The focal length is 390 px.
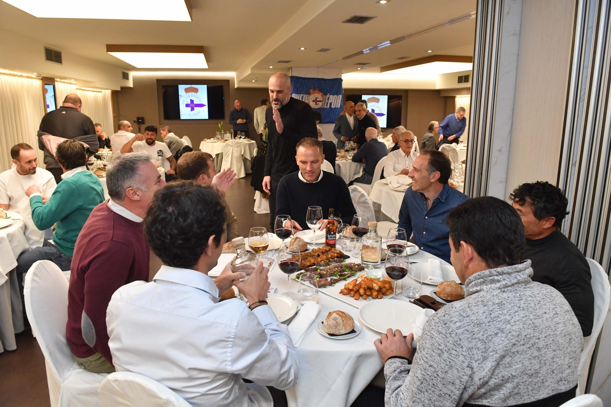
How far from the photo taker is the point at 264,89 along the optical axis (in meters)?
15.4

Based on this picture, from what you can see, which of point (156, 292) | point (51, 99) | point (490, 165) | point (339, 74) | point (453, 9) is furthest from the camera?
point (339, 74)

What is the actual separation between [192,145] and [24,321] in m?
12.4

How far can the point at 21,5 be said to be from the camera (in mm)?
5215

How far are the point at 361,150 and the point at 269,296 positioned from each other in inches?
194

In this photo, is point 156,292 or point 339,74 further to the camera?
point 339,74

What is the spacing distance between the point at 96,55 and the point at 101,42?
206 cm

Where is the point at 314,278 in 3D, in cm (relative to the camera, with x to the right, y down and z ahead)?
(4, 33, 170)

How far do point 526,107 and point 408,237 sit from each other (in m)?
1.50

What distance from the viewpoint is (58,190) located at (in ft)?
8.82

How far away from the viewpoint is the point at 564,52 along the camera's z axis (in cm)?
280

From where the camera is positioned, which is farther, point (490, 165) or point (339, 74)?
point (339, 74)

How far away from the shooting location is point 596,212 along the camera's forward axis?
2.37m

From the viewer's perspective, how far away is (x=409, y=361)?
4.48 ft

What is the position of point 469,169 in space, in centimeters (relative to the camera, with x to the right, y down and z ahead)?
(157, -32, 369)

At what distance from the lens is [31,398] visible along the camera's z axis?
2.39 meters

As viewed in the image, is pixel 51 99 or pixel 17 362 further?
pixel 51 99

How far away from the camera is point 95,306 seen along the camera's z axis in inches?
59.5

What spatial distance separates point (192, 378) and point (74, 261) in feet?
2.78

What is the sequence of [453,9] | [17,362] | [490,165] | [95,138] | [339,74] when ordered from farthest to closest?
[339,74], [95,138], [453,9], [490,165], [17,362]

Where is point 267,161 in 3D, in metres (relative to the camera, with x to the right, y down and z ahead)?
(-0.40, -0.44, 4.07)

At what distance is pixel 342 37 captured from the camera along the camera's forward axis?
6676mm

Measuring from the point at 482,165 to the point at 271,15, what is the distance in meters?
4.28
